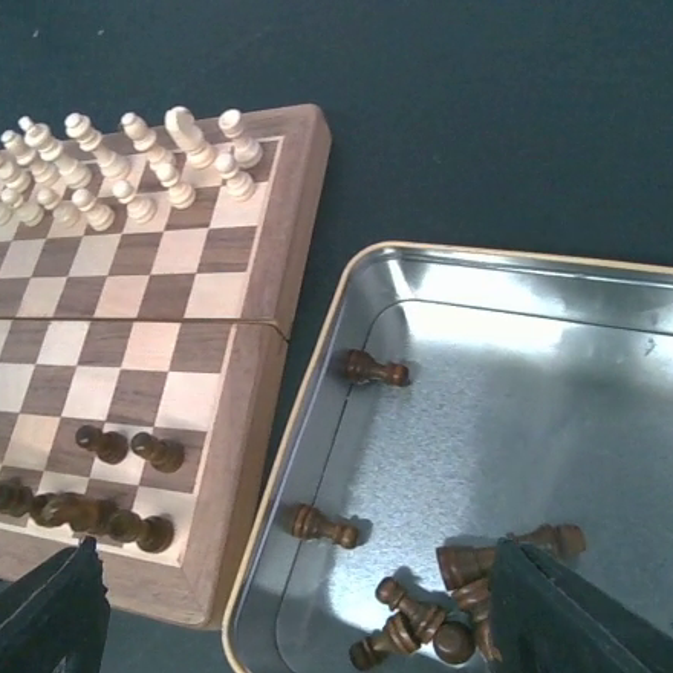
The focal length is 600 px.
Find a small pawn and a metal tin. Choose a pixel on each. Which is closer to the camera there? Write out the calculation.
Small pawn: pixel (100, 214), depth: about 36.4 cm
Metal tin: pixel (594, 393), depth: about 25.2 cm
Compare the depths: 25.2 < 36.4
Answer: metal tin
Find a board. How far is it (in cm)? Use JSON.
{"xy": [39, 332], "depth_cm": 35.5}
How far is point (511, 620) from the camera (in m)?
0.09
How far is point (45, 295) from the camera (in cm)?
36.6
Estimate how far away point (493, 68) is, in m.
0.34
